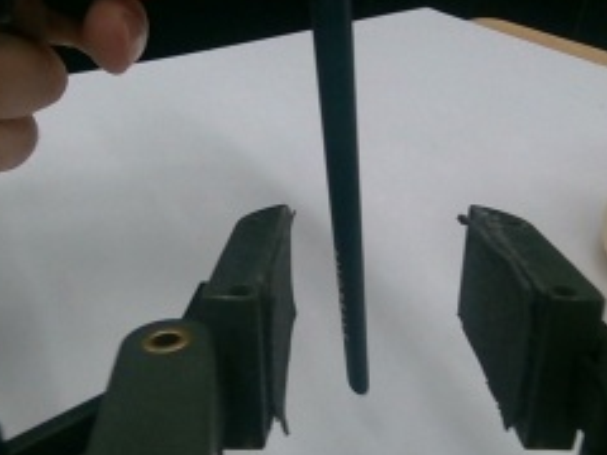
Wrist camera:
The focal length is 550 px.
Point (x=479, y=190) has a depth from the camera of 27.8cm.
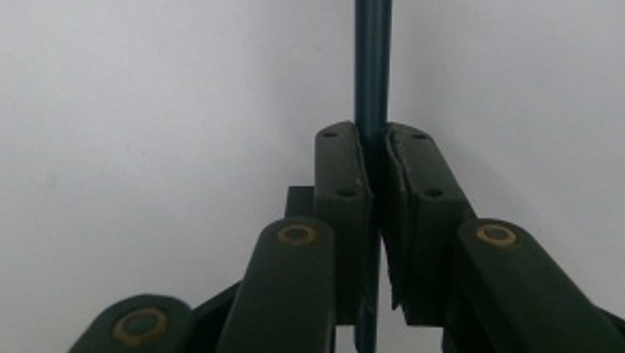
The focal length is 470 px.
Point (x=195, y=182) has a depth from the camera of 13.7cm.
